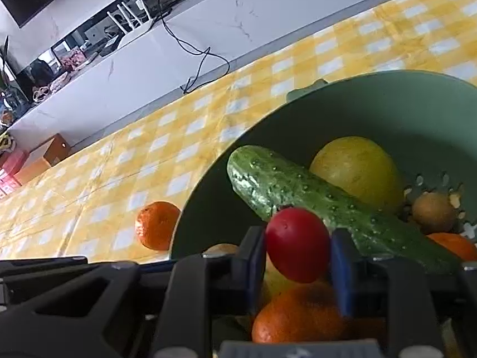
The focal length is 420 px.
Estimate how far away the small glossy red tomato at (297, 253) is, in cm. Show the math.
Physical size ~ 2.5 cm
Edges: (297, 208), (297, 281)
Size in the image = 281 - 208 = 73 px
Distance = focal length * physical size / size in the image = 420 * 2.5 / 73 = 14.4 cm
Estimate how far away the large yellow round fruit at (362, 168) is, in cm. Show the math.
Physical size ~ 5.6 cm
Edges: (324, 146), (403, 192)
Size in the image = sqrt((403 - 324)**2 + (192 - 146)**2) = 91 px
Distance = focal length * physical size / size in the image = 420 * 5.6 / 91 = 25.8 cm
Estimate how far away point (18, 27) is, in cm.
184.5
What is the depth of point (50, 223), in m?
0.516
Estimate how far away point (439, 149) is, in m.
0.257
